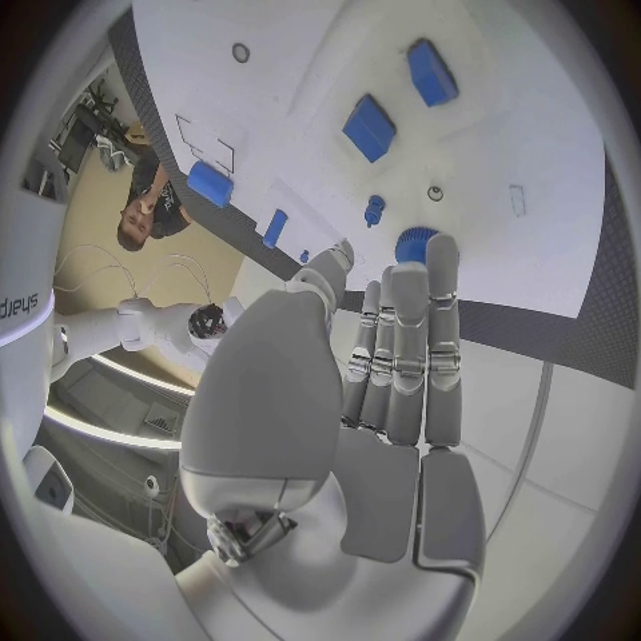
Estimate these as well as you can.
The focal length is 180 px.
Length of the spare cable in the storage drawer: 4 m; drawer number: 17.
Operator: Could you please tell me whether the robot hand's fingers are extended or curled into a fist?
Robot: The fingers are extended.
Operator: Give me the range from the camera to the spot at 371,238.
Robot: 18.1cm
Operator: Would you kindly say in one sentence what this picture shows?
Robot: It shows a robotic hand above a white surface with blue parts scattered on it, while a person is visible in the background.
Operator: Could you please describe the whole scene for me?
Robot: A grey and white robotic hand reaches over a white work surface with several blue parts on it, including blocks and a round ridged piece. To the left, a person in a dark top and part of a white robot can be seen. The view is through a wide, fisheye-like lens, with dark corners around the image.
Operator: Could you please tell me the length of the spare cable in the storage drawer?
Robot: 4 m
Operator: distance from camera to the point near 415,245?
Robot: 13.5cm
